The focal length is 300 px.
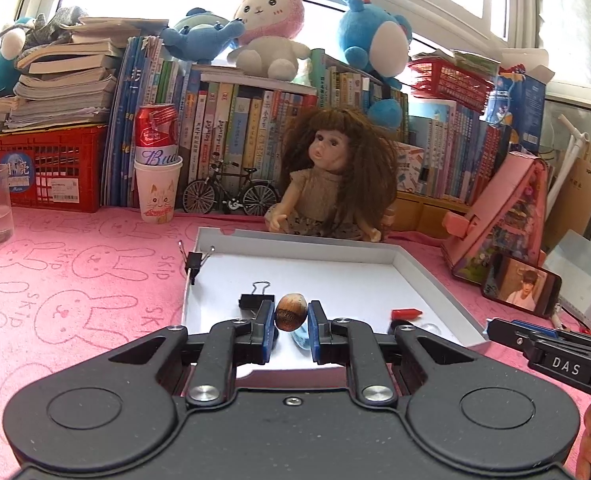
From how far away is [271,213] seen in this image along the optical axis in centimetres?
44.1

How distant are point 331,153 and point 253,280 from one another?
0.222m

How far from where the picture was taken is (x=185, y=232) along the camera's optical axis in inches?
16.60

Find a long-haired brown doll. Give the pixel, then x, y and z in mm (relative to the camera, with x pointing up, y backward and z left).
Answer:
(334,184), at (86, -453, -61)

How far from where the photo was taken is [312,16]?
545 mm

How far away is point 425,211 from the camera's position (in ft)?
1.961

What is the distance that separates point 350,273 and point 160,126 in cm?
33.9

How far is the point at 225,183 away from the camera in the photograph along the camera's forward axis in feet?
1.684

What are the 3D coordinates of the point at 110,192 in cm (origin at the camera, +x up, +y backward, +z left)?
(8.3, -44.3, 32.7)

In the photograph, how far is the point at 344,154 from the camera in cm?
42.5

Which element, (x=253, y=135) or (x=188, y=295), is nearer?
(x=188, y=295)

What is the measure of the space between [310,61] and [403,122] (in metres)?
0.242

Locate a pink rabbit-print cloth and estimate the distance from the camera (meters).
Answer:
(77, 287), 0.247 meters

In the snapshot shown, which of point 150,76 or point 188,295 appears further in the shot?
point 150,76

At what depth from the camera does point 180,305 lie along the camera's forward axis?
0.272 m

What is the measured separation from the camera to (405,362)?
8.3 centimetres

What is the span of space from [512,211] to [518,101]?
0.420 meters

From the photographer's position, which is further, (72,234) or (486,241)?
(486,241)

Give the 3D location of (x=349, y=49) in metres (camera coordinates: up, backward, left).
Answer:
(0.366, -0.477, -0.104)

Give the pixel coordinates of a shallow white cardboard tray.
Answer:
[433, 276]
